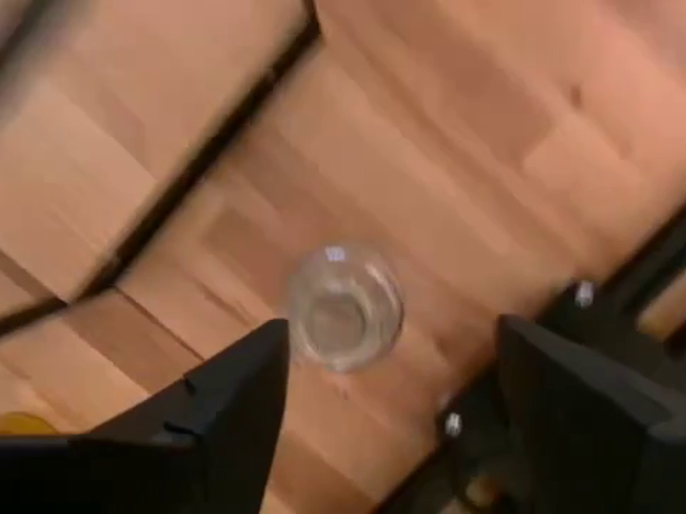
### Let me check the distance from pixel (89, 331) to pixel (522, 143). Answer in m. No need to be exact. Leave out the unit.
0.29

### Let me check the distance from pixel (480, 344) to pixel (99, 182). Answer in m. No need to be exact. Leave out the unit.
0.23

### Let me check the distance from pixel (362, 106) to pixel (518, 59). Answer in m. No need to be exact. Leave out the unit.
0.09

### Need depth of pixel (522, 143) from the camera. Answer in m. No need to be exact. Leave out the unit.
0.27

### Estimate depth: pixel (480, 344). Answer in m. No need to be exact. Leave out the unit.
0.28

